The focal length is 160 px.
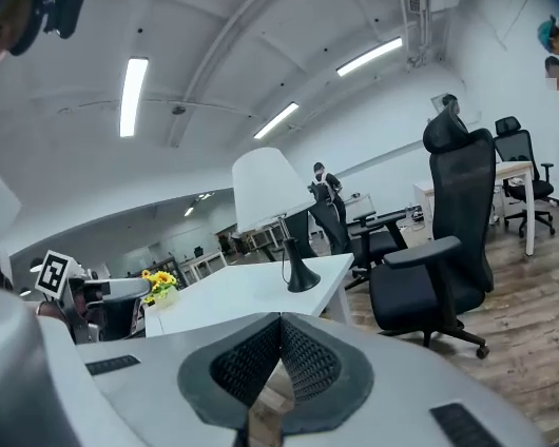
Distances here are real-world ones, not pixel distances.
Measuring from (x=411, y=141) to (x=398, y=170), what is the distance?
2.217 ft

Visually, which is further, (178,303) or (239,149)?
(239,149)

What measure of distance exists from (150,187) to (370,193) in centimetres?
479.6

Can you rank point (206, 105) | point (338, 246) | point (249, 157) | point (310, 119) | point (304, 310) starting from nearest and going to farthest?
point (304, 310) → point (249, 157) → point (338, 246) → point (206, 105) → point (310, 119)

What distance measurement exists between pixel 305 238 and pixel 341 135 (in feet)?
10.697

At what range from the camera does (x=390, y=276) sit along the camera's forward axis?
0.712 m

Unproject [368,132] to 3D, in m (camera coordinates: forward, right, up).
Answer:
(3.044, 1.952, 2.052)

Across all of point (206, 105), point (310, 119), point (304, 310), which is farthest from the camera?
point (310, 119)

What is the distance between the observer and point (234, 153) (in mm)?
4400

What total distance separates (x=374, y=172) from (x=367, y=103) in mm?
1554

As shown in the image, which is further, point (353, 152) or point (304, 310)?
point (353, 152)

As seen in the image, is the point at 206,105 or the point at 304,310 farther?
the point at 206,105

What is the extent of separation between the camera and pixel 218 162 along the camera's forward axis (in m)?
3.995

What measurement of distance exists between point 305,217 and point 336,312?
100.0 centimetres

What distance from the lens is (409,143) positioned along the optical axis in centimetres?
261.3

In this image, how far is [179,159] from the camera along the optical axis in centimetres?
325.3

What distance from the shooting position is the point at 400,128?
2610mm

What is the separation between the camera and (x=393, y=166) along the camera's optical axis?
297.0 centimetres

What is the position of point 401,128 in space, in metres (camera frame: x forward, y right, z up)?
(2.596, 2.502, 2.033)

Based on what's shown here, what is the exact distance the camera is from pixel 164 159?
117.37 inches

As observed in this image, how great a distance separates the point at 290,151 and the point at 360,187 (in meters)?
2.153

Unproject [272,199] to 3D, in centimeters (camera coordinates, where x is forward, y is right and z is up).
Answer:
(32.8, -1.4, 4.9)

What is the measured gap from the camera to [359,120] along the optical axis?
3.070 meters
